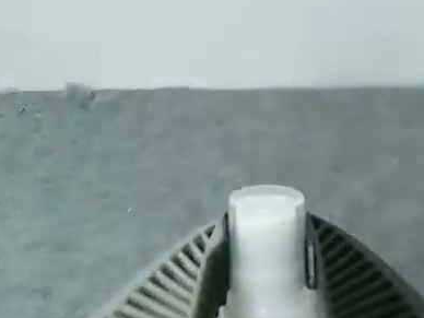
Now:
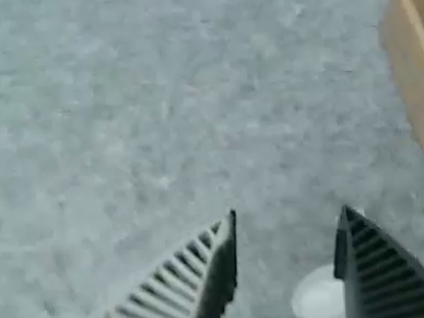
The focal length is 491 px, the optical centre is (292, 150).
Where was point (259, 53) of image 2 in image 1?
[359, 196]
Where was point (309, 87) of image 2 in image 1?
[398, 232]
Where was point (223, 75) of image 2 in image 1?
[328, 211]
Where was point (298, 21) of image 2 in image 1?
[394, 174]
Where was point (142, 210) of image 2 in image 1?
hidden
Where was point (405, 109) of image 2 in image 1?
out of view
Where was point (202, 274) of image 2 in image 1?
on the gripper
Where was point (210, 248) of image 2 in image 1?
on the gripper
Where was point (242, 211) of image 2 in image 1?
out of view
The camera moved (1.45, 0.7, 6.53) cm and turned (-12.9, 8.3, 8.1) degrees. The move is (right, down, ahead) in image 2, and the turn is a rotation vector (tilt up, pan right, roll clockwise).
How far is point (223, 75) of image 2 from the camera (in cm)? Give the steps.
Match in image 1: (328, 211)
Lens distortion: small
Without the rotation = (328, 211) rotated by (12.9, -8.3, -8.1) degrees = (257, 100)
Shift in x = 257 - 223 = 34 px
Pixels from centre = 257 - 292 = -35 px
Depth = (focal length * move right - pixels from centre * move ahead) / shift = (491 * 1.45 - (-35) * 6.53) / 34 = (711.95 - (-228.55)) / 34 = 940.5 / 34 = 27.7 cm
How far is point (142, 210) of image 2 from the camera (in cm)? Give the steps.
Match in image 1: hidden, so can't triangulate
Depth: about 24.7 cm
